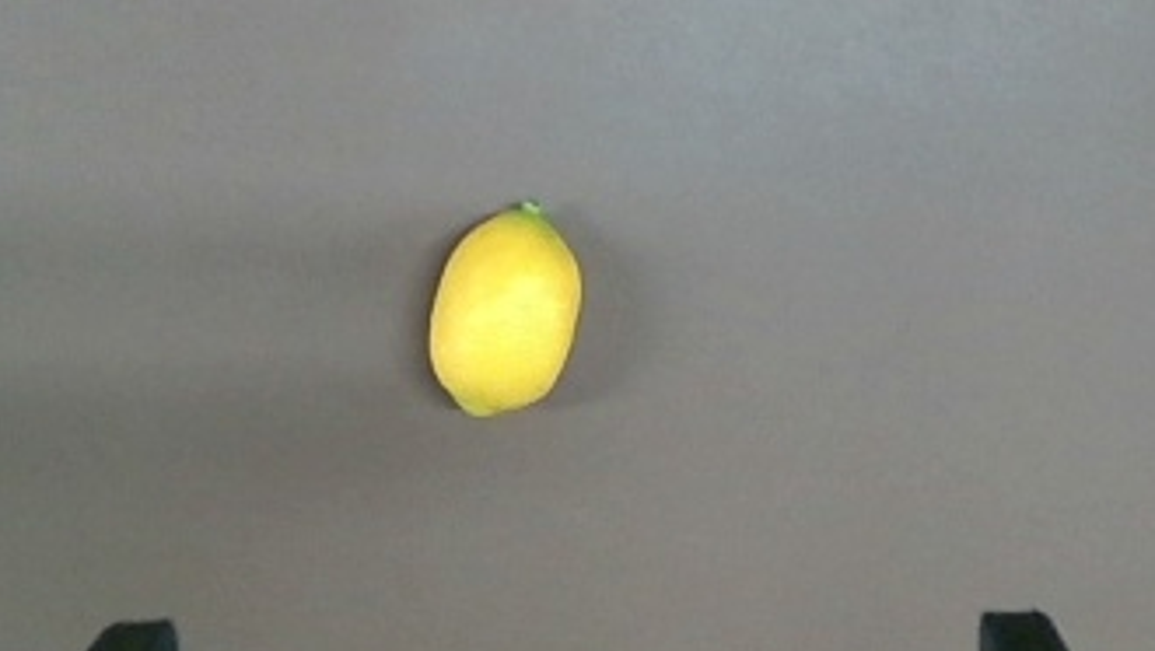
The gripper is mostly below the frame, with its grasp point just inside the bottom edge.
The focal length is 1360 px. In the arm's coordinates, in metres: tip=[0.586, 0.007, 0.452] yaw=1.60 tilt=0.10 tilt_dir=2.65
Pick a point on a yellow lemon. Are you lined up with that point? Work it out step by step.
Yellow lemon: pixel (505, 309)
Where the gripper would land: (593, 242)
Offset right in the image: about -0.036 m
Offset up in the image: about -0.021 m
Image right, in the arm's axes = (cos(yaw), sin(yaw)) = (cos(1.60), sin(1.60)) = (-0.029, 1.000)
Image up, in the arm's axes = (-sin(yaw), cos(yaw)) = (-1.000, -0.029)
Move = offset right * image right + offset up * image up = -0.036 * (-0.029, 1.000) + (-0.021) * (-1.000, -0.029) = (0.022, -0.035) m
Target = tip + move = (0.586, 0.007) + (0.022, -0.035) = (0.608, -0.028) m
Length of the move = sqrt(0.022^2 + (-0.035)^2) = 0.041 m
Lined up (within 0.02 m)? 0.041 >= 0.02, so no
